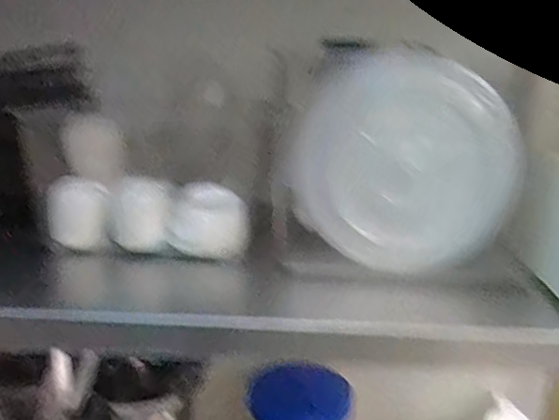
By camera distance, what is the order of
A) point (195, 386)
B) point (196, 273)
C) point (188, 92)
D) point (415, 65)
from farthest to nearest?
point (195, 386)
point (188, 92)
point (196, 273)
point (415, 65)

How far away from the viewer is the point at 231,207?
0.446 metres

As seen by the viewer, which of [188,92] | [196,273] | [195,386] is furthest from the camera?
[195,386]

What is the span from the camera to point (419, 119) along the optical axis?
1.242ft

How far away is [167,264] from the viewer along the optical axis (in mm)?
447

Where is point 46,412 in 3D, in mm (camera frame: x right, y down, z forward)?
(-247, 214, 605)

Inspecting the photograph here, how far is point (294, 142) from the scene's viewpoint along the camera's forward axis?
0.391 m

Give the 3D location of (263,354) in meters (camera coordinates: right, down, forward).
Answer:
(-0.019, 0.172, 0.678)

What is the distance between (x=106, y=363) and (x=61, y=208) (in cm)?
24.1

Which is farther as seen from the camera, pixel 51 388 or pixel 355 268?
pixel 51 388

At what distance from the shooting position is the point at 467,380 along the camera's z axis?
687mm

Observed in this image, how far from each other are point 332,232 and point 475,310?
0.385 ft

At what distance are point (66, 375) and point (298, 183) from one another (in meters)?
0.372

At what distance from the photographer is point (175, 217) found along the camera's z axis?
44.8cm

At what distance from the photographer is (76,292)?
0.454 meters

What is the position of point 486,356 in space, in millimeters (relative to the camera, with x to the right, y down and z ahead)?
(248, 176, 685)

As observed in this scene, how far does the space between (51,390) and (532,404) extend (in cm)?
54.9

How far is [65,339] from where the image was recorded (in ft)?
1.944

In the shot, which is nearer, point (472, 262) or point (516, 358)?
point (472, 262)

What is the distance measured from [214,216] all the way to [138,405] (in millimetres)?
275

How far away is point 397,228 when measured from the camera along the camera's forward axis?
0.393 m

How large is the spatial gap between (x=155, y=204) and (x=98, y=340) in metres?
0.235

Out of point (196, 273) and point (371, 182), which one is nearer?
point (371, 182)
